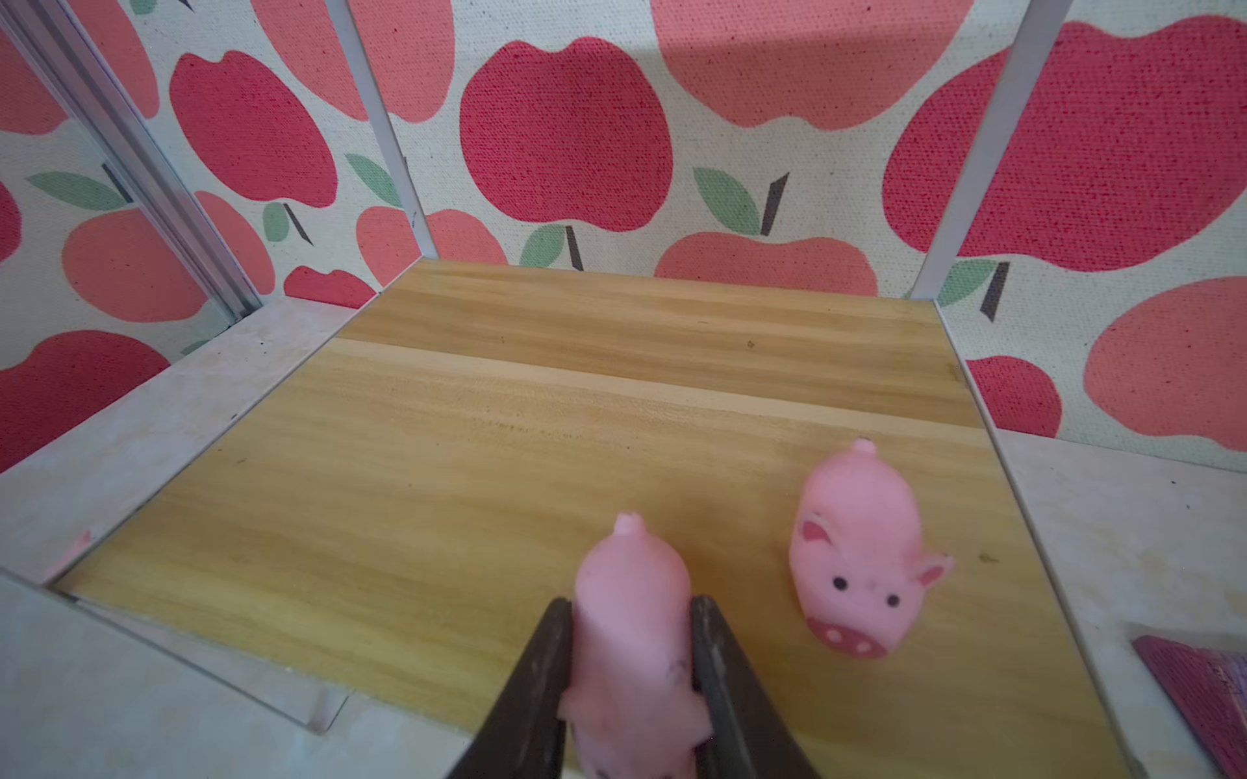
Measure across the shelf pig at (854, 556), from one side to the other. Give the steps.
Actual span ≈ 3.5 cm
Edge pixels: (797, 592), (920, 517)
Span in the image = sqrt((920 - 797)^2 + (592 - 517)^2) = 144 px
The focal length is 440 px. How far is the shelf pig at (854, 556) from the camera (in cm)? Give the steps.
Distance from the camera = focal length * actual span / span in the image = 440 * 3.5 / 144 = 10.7 cm
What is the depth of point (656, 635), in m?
0.084
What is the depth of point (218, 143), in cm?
45.8
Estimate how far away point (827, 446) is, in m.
0.156
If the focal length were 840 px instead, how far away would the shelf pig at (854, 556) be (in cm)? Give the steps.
Distance from the camera = focal length * actual span / span in the image = 840 * 3.5 / 144 = 20.4 cm
